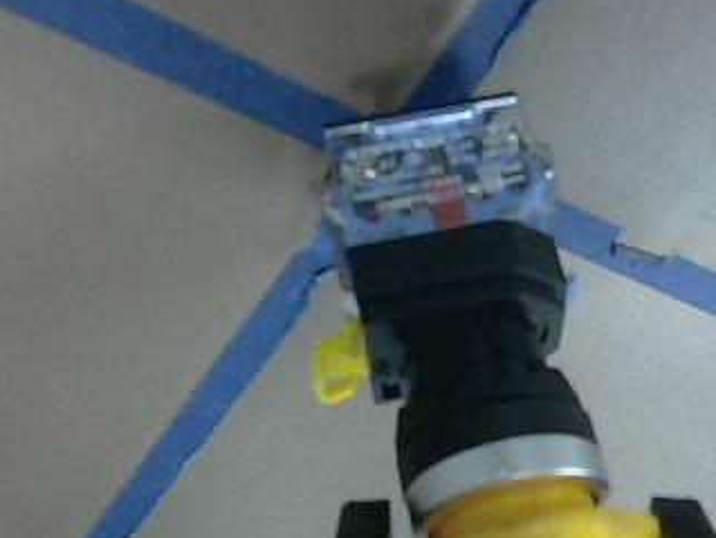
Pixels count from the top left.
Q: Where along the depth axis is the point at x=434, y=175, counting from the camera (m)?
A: ~0.163 meters
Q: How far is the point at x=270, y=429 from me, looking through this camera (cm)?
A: ~22.0 centimeters
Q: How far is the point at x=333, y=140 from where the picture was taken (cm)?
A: ~16.7 centimeters
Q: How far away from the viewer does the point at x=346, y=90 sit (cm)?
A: ~17.0 centimeters
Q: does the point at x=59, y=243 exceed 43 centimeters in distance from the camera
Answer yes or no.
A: No
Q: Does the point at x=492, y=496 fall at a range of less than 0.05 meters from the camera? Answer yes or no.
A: No
